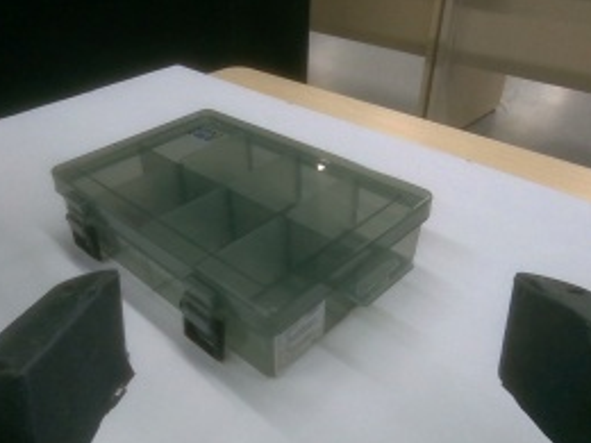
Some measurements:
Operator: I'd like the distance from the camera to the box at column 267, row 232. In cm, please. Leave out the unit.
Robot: 25
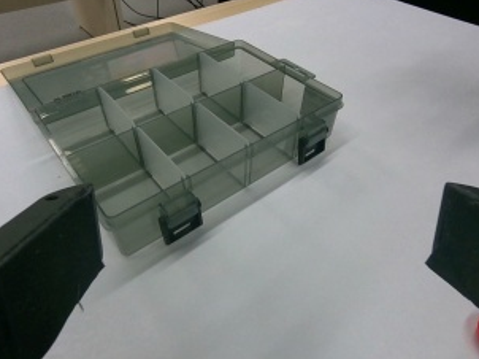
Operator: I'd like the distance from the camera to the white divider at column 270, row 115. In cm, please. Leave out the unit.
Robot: 27
